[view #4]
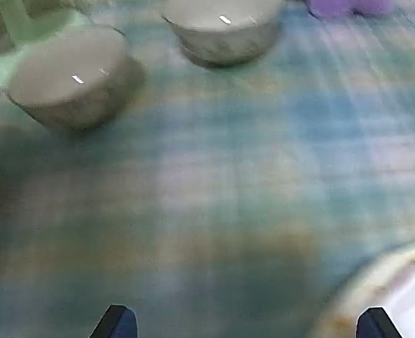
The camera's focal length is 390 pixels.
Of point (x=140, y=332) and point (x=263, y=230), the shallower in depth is point (x=140, y=332).
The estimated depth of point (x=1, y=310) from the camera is 10.8 inches.
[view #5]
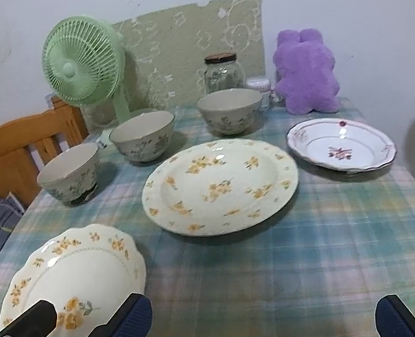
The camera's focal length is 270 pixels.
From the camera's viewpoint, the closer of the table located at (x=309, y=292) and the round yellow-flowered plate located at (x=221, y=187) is the table.
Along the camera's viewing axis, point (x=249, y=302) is 9.0 inches out.
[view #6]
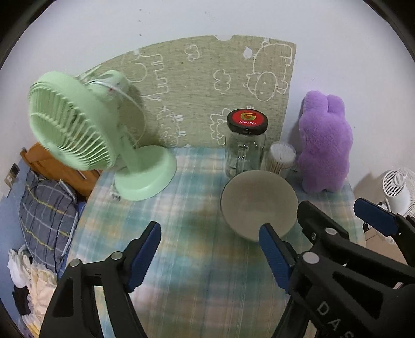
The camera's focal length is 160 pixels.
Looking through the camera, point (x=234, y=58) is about 9.4 inches away.
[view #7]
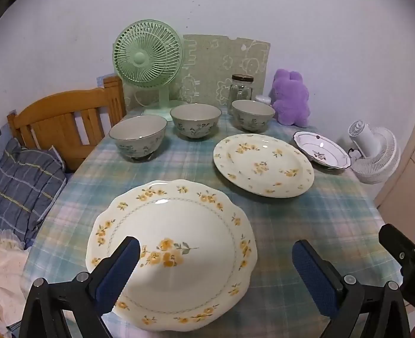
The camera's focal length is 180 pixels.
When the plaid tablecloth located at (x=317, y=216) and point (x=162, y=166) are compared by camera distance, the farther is point (x=162, y=166).
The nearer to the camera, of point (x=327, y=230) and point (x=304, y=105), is point (x=327, y=230).
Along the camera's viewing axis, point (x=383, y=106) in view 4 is 14.1 inches out.
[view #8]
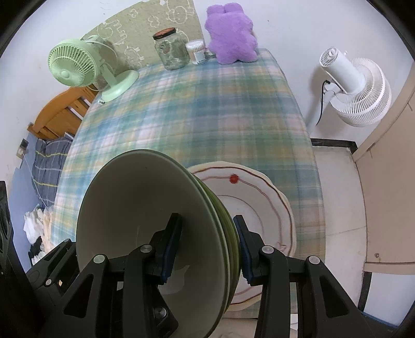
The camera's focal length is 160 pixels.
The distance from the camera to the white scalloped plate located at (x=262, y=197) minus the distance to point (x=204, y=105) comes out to -5.6 inches.
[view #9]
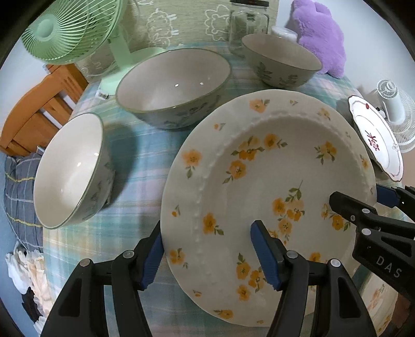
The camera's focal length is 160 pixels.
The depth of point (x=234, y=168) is 4.7 inches.
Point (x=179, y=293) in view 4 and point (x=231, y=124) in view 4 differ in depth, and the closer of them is point (x=179, y=293) in view 4.
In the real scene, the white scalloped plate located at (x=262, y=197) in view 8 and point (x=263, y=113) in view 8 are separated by 7.5 inches, point to point.
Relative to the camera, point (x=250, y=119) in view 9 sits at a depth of 4.2 inches.
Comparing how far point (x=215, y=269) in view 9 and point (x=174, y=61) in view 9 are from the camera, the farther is point (x=174, y=61) in view 9.
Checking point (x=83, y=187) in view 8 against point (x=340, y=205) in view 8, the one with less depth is point (x=83, y=187) in view 8.
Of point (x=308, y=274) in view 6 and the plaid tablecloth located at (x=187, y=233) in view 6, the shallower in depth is point (x=308, y=274) in view 6.
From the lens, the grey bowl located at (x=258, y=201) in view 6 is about 10.8 inches away.
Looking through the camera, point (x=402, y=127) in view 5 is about 26.1 inches away.
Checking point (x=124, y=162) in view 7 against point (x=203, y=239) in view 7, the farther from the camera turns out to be point (x=124, y=162) in view 7.
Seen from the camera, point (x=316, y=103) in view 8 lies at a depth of 23.9 inches.
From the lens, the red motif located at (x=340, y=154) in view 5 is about 15.8 inches away.
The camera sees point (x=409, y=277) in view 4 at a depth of 7.8 inches.
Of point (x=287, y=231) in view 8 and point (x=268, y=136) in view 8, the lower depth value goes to point (x=287, y=231) in view 8.
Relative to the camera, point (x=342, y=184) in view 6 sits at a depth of 10.8 inches.
